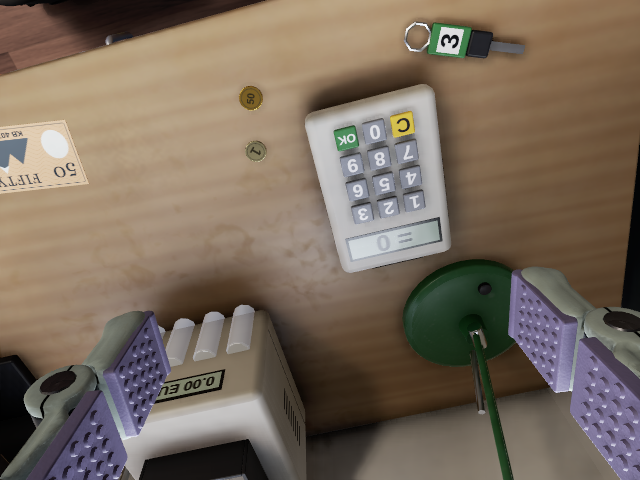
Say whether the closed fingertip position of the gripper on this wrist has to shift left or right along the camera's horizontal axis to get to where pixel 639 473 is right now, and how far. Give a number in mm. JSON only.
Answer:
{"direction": "right", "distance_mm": 56}

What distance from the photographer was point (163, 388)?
48.4cm

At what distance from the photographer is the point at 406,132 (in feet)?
1.431

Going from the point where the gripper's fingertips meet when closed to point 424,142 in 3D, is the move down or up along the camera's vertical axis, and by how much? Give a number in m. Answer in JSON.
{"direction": "up", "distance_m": 0.122}

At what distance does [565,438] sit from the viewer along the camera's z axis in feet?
1.999

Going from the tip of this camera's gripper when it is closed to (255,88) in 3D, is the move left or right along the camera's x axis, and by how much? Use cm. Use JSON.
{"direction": "left", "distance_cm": 6.9}

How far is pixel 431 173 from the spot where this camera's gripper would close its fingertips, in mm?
357

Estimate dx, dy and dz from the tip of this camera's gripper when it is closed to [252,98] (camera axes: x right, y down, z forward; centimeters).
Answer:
(-7.3, -16.7, 31.3)

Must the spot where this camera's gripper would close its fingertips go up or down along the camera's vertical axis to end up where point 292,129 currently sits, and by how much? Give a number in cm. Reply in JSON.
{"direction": "up", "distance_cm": 14.1}

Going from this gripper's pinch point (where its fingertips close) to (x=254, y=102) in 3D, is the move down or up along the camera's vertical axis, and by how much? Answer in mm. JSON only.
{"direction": "up", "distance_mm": 164}

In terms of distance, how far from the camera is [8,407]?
24.65 inches

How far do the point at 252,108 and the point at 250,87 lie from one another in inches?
0.81

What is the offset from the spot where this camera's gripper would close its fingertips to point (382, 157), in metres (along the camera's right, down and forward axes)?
(0.058, -0.107, 0.309)

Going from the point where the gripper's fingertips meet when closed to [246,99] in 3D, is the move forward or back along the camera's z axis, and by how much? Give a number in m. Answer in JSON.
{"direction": "forward", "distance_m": 0.313}

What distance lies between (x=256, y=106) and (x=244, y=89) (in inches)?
0.78

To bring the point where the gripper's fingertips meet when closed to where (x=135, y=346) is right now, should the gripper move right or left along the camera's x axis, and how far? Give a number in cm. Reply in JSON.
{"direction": "left", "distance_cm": 5.4}

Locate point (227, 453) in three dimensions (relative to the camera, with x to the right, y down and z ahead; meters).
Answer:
(-0.097, 0.223, 0.468)

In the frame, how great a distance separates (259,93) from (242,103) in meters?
0.020

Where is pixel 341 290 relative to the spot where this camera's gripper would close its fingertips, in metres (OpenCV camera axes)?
(0.023, 0.040, 0.436)

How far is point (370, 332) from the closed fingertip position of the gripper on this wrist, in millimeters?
487
